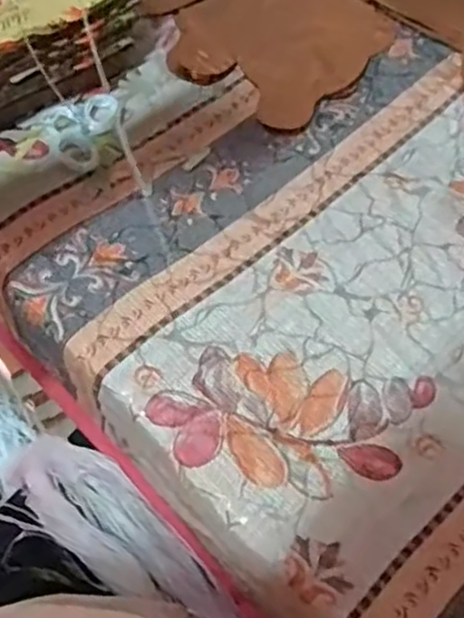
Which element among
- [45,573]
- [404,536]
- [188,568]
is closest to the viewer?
[404,536]

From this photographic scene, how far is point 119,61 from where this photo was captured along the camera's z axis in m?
0.52

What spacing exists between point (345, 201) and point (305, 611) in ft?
0.89

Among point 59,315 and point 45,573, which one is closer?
point 59,315

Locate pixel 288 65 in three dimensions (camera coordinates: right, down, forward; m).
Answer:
(0.045, -0.196, 0.542)

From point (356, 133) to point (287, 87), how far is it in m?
0.07

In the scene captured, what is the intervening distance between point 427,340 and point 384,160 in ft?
0.47

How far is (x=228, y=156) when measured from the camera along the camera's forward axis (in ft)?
1.63

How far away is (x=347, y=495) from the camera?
1.310 feet

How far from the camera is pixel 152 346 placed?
42.0 centimetres

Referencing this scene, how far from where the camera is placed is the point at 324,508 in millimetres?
393

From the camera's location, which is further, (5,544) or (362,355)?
(5,544)

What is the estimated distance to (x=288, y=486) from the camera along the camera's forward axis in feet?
1.30

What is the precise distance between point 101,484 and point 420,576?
25.8 centimetres

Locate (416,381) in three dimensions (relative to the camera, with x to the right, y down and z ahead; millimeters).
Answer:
(114, 45, 440)

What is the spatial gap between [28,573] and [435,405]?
0.31m

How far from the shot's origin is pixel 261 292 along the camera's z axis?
0.45 m

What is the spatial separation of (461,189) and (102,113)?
0.887 feet

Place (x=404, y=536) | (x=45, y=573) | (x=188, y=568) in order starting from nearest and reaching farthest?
(x=404, y=536) < (x=45, y=573) < (x=188, y=568)

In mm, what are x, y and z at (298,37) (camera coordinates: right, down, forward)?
(54, -224, 554)

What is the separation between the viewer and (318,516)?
39.0 cm

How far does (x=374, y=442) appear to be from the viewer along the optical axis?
41.6 centimetres

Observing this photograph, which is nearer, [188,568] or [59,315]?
[59,315]
